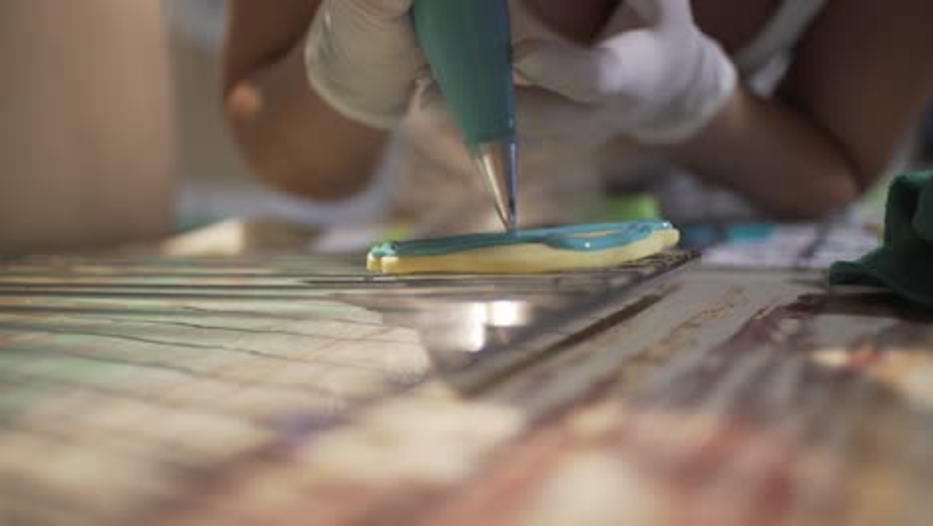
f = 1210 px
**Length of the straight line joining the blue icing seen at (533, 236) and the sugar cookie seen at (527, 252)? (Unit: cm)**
Best guess: 0.8 cm.

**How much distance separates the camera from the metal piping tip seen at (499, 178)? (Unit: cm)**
I'd estimate 36.0 cm.

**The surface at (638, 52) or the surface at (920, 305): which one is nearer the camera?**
The nearer one is the surface at (920, 305).

